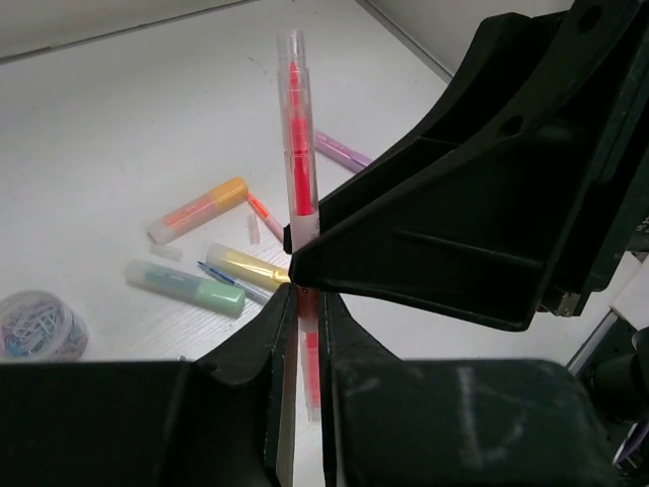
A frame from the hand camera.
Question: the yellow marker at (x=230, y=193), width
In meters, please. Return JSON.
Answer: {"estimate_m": 0.026}

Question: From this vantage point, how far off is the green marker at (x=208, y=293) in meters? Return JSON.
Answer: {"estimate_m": 0.389}

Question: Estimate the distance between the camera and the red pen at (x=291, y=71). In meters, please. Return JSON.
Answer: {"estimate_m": 0.113}

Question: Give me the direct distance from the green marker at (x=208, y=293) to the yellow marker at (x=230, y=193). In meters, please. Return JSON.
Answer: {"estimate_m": 0.122}

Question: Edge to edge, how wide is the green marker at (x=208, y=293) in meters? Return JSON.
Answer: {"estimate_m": 0.026}

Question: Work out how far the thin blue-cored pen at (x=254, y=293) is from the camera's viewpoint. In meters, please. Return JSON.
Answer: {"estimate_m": 0.409}

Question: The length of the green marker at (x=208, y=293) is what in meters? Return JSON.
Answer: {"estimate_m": 0.122}

